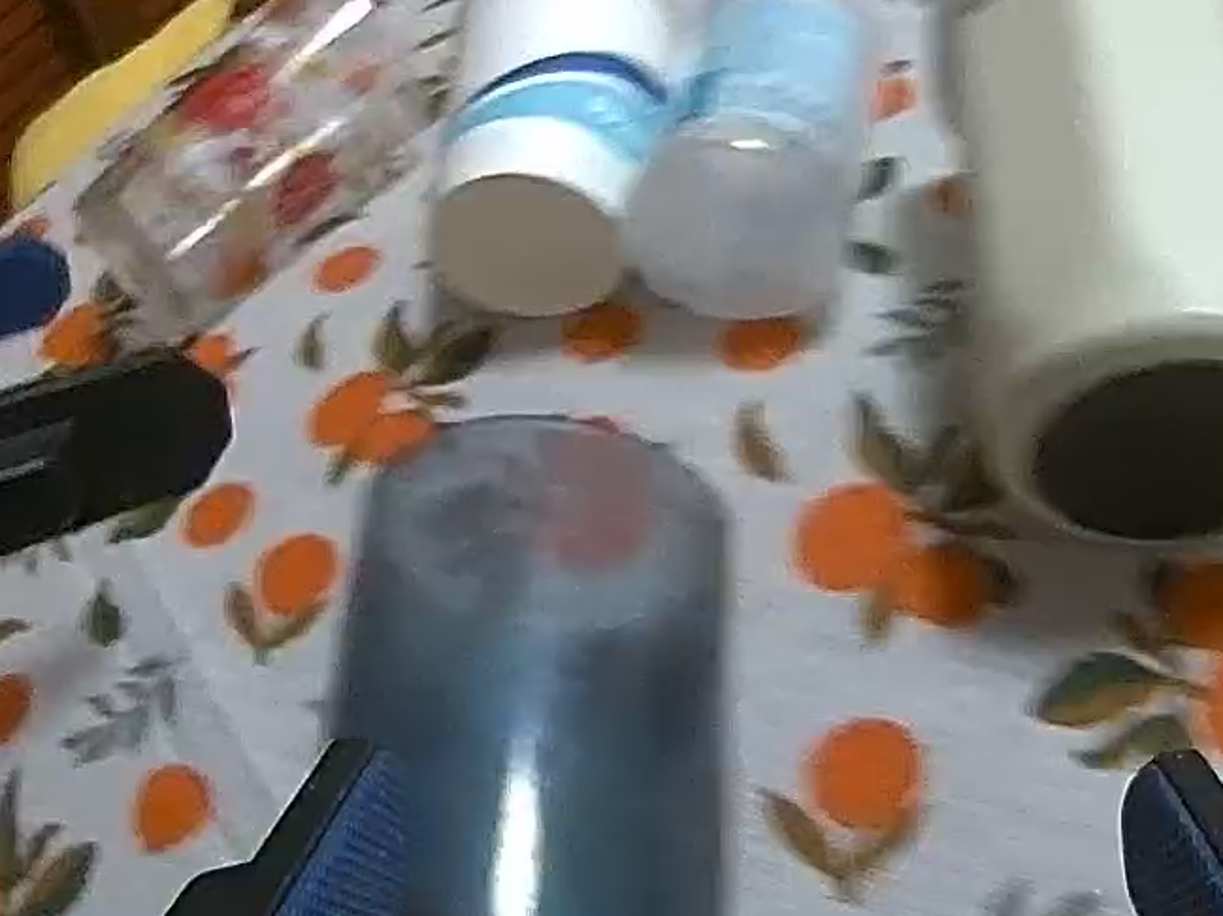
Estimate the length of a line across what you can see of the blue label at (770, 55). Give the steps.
True size ≈ 4.0 cm
Edges: (703, 47), (862, 68)
Apparent size = √((862 - 703)² + (68 - 47)²) = 160 px
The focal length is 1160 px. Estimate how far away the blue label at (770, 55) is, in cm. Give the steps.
Depth = focal length · true size / apparent size = 1160 · 4.0 / 160 = 29.0 cm
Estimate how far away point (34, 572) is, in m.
0.268
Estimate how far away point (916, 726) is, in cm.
20.8
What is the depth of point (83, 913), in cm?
20.0
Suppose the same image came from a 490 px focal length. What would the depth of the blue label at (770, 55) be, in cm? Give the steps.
Depth = focal length · true size / apparent size = 490 · 4.0 / 160 = 12.2 cm
